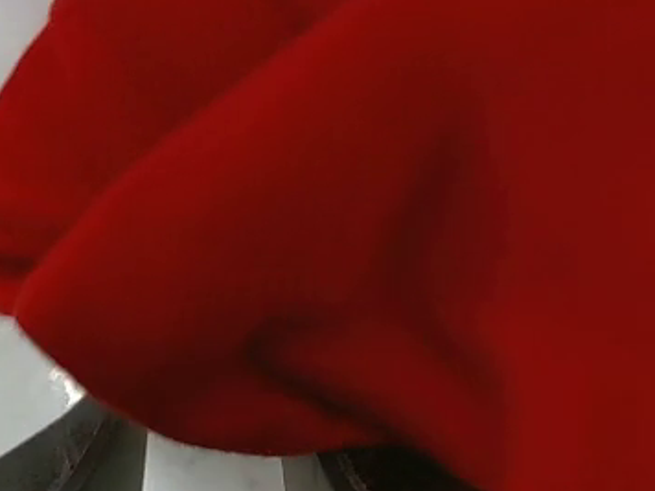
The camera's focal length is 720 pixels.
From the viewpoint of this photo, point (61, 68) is 11.6 cm away.
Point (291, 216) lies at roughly 10.5 cm from the camera.
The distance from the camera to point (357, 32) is 11.2 cm.
